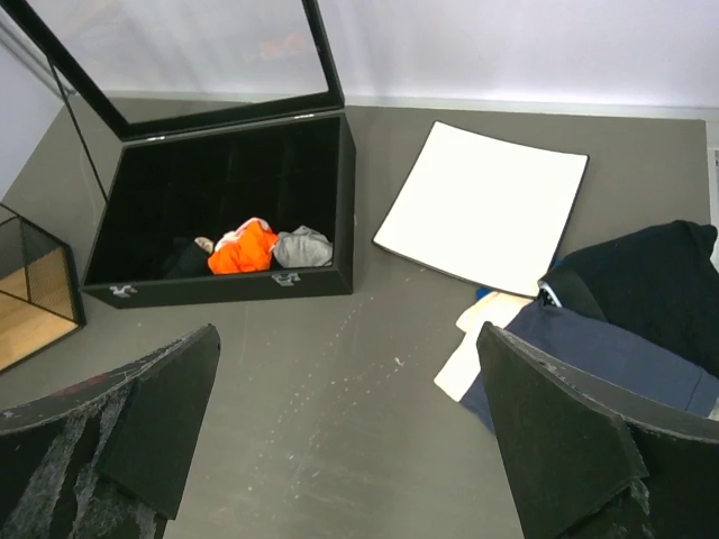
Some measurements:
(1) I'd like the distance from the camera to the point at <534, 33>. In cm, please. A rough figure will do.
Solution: 56
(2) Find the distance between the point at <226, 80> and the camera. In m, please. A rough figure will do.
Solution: 0.63
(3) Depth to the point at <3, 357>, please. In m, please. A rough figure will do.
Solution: 0.63
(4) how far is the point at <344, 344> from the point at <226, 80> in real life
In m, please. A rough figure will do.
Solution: 0.42
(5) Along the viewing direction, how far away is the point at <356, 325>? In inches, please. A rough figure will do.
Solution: 22
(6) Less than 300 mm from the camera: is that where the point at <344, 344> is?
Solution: no
